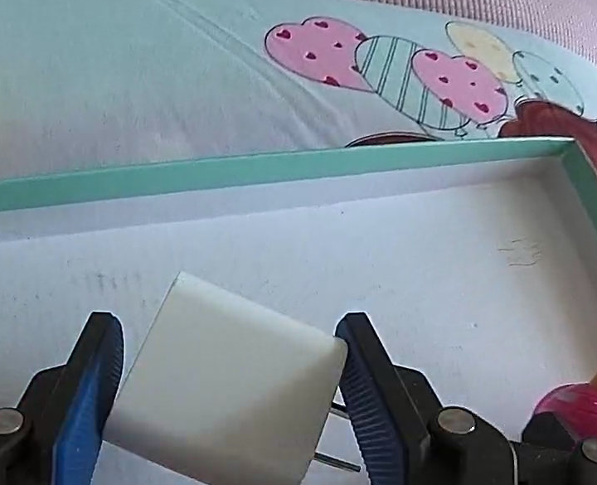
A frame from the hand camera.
Q: how far away is point (481, 207) from the cartoon-print cloth at (61, 73)
In inches, please.
A: Roughly 7.6 inches in a straight line.
Q: What's the distance from my viewpoint to the shallow teal-rimmed tray at (227, 178) (inches)?
A: The shallow teal-rimmed tray at (227, 178) sits about 6.4 inches away.
Q: What's the distance from my viewpoint to the cartoon-print cloth at (61, 73) (inches)?
A: 7.4 inches or so.
Q: closer one? the white plug charger at (235, 404) / point (62, 185)
A: It looks like the white plug charger at (235, 404) is nearer.
Q: depth check: point (148, 202) vs point (496, 191), which is farther
A: Looks like point (496, 191).
